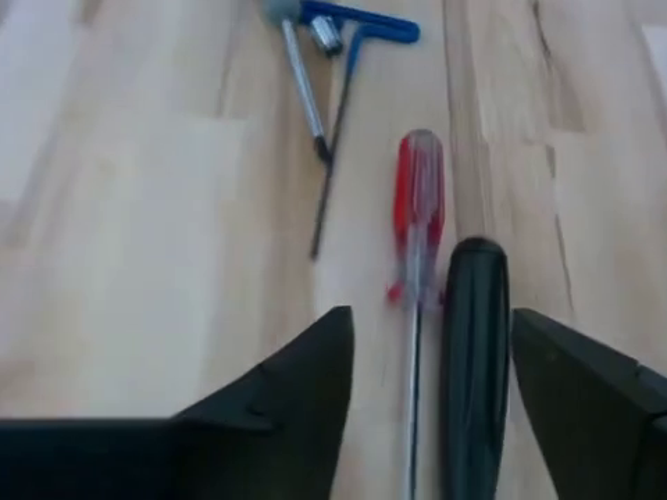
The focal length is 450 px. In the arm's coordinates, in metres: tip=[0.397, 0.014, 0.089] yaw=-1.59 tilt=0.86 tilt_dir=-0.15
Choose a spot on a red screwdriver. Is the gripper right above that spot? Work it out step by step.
Red screwdriver: pixel (416, 195)
Going straight down, the gripper lands at: (385, 398)
Error right in the picture ~ 0.009 m
Error up in the picture ~ 0.088 m
Picture right, in the arm's axes = (cos(yaw), sin(yaw)) = (cos(-1.59), sin(-1.59)) = (-0.019, -1.000)
Picture up, in the arm's axes = (-sin(yaw), cos(yaw)) = (1.000, -0.019)
Move = error right * picture right + error up * picture up = 0.009 * (-0.019, -1.000) + 0.088 * (1.000, -0.019) = (0.088, -0.011) m
Target = tip + move = (0.397, 0.014) + (0.088, -0.011) = (0.485, 0.003) m
Distance to move = sqrt(0.088**2 + (-0.011)**2) = 0.089 m
Lined up (within 0.02 m)? 0.089 >= 0.02, so no
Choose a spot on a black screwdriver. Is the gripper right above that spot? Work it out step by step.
Black screwdriver: pixel (477, 346)
Going straight down, the gripper lands at: (385, 398)
Error right in the picture ~ 0.034 m
Error up in the picture ~ 0.017 m
Picture right, in the arm's axes = (cos(yaw), sin(yaw)) = (cos(-1.59), sin(-1.59)) = (-0.019, -1.000)
Picture up, in the arm's axes = (-sin(yaw), cos(yaw)) = (1.000, -0.019)
Move = error right * picture right + error up * picture up = 0.034 * (-0.019, -1.000) + 0.017 * (1.000, -0.019) = (0.016, -0.034) m
Target = tip + move = (0.397, 0.014) + (0.016, -0.034) = (0.413, -0.020) m
Distance to move = sqrt(0.016**2 + (-0.034)**2) = 0.038 m
Lined up (within 0.02 m)? 0.038 >= 0.02, so no
